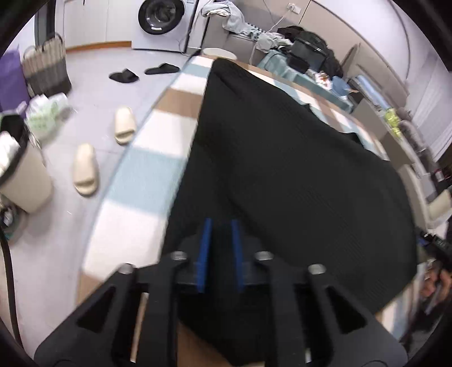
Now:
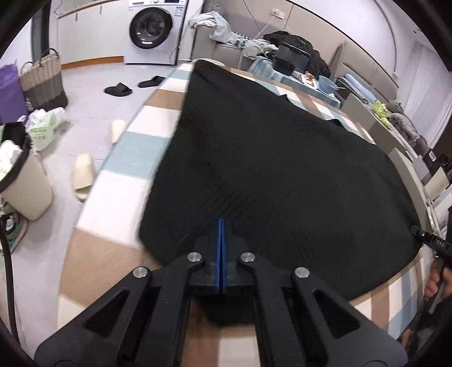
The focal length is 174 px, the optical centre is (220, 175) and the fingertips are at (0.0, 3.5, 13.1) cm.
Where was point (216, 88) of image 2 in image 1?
[237, 94]
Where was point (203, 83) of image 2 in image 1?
[225, 87]
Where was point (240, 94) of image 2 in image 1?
[260, 100]
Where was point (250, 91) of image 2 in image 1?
[271, 96]
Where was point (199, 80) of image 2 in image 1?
[219, 84]
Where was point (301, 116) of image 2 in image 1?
[321, 128]
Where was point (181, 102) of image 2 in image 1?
[197, 106]
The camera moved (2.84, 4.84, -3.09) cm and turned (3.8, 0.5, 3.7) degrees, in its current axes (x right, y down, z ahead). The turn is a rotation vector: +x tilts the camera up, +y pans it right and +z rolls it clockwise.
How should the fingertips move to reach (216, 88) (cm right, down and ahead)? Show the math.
Match in image 1: (237, 94)
Lens distortion: too large to triangulate
Depth by eye ≈ 26.7 cm
Right of the camera ≈ -0.7 cm
Down from the camera ≈ -14.7 cm
From the fingertips = (right, down, depth) − fingertips = (-0.7, -14.7, 26.7) − (0.0, 3.5, 13.1) = (-0.7, -18.2, 13.6) cm
Between the fingers? no
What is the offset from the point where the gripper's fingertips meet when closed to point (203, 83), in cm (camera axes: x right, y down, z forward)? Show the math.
Match in image 1: (225, 87)
Lens distortion: too large to triangulate
Depth by eye ≈ 26.9 cm
Right of the camera ≈ -2.9 cm
Down from the camera ≈ -15.9 cm
From the fingertips = (right, down, depth) − fingertips = (-2.9, -15.9, 26.9) − (0.0, 3.5, 13.1) = (-2.9, -19.4, 13.8) cm
Between the fingers? no
